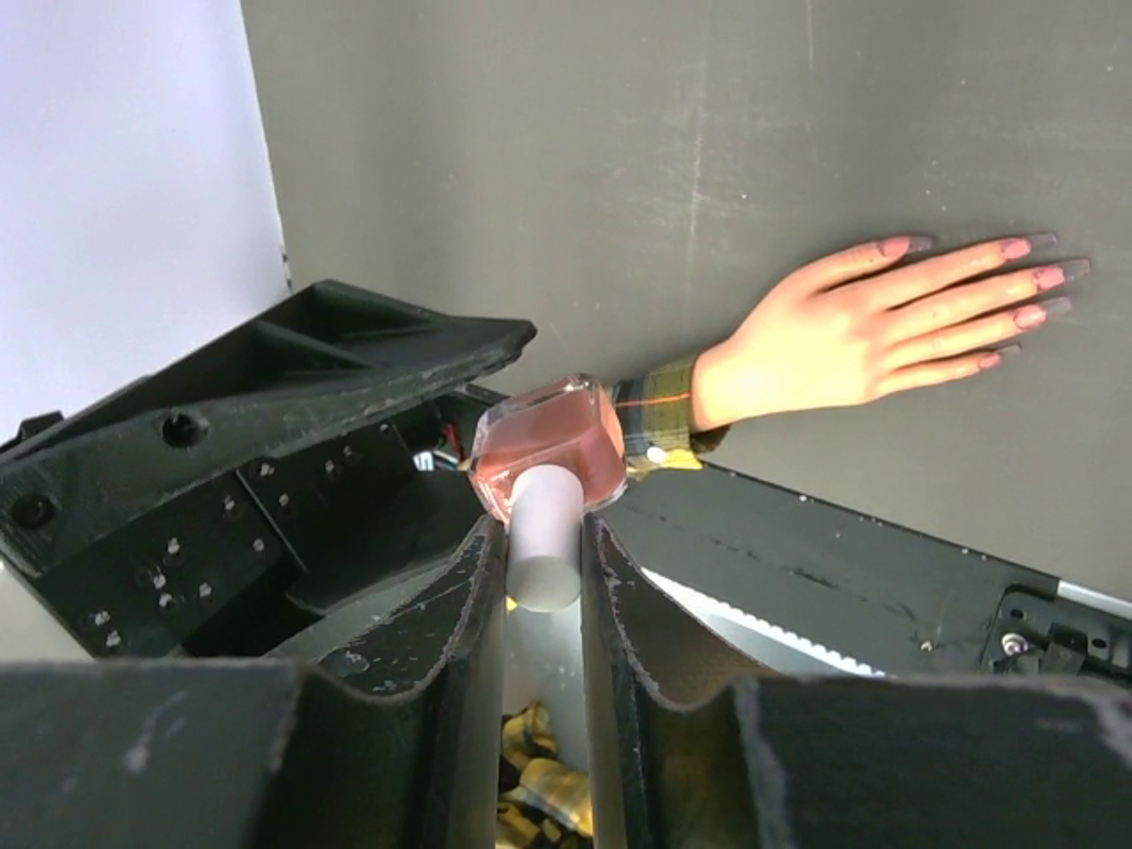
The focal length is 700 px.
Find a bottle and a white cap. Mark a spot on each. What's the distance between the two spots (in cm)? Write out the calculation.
Bottle: pixel (549, 450), depth ≈ 15.6 cm
White cap: pixel (549, 499), depth ≈ 14.5 cm
Offset across the image ≈ 1.0 cm
Depth offset = 15.6 - 14.5 = 1.1 cm
Distance = sqrt(offset across the image^2 + depth offset^2) = sqrt(1.0^2 + 1.1^2) = 1.5 cm
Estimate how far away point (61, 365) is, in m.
0.705
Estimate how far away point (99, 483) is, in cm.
15.0
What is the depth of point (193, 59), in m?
0.720
